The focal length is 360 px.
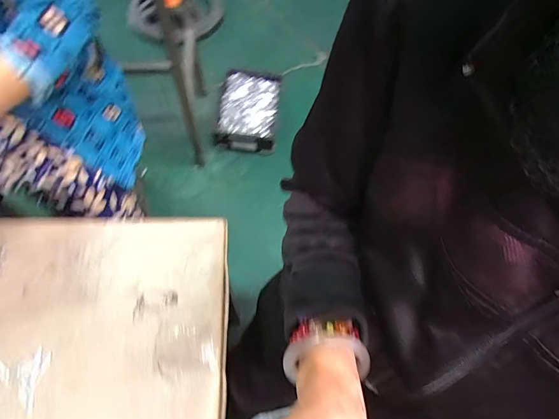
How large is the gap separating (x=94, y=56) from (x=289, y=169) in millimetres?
958

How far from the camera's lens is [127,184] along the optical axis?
0.72 meters

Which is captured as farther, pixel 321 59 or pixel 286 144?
pixel 321 59

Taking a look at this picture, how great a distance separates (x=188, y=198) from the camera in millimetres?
1339

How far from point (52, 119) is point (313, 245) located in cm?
50.6

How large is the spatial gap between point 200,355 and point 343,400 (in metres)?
0.23

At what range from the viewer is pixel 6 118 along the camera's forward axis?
50.8 cm

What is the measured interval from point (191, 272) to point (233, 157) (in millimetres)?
993

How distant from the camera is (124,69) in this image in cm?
112.8

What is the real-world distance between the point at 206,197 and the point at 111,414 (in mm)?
1036

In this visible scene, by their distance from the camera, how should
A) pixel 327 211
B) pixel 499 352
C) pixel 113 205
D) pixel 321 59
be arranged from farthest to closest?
pixel 321 59 > pixel 113 205 > pixel 327 211 > pixel 499 352

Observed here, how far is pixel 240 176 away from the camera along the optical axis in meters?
1.39

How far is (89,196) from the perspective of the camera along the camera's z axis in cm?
65.4

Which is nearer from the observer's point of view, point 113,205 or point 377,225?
point 377,225

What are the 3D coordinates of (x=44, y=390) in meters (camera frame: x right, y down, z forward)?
(-0.251, 0.194, 0.381)

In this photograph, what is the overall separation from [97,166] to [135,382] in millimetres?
425

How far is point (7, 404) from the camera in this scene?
37.3cm

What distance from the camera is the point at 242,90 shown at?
4.791 ft

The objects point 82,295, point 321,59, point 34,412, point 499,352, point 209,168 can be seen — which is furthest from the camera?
point 321,59

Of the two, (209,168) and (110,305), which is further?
(209,168)

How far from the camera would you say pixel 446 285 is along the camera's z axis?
23.7 centimetres

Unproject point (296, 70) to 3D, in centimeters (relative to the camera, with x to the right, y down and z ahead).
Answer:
(7.7, -63.4, 161.8)

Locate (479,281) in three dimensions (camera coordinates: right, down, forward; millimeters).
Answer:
(124, 44, 219)
